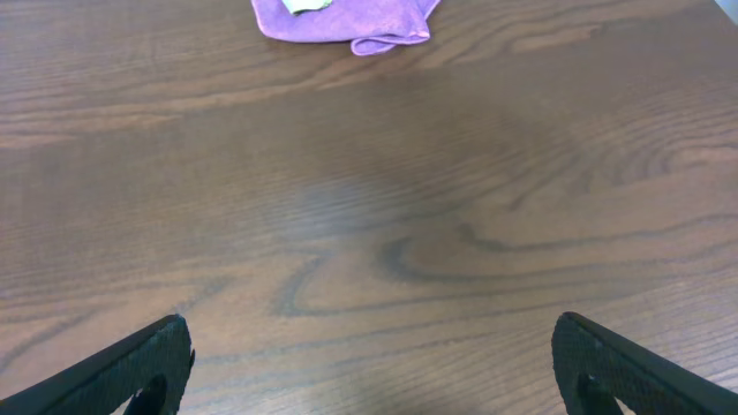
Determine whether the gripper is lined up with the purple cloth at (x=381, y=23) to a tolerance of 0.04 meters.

no

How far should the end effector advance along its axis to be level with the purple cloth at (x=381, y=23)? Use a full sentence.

Only counting the approach direction, the purple cloth at (x=381, y=23) is forward of the fingertip plane by 354 millimeters.

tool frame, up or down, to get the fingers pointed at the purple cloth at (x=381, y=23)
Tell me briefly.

It's up in the gripper's frame.

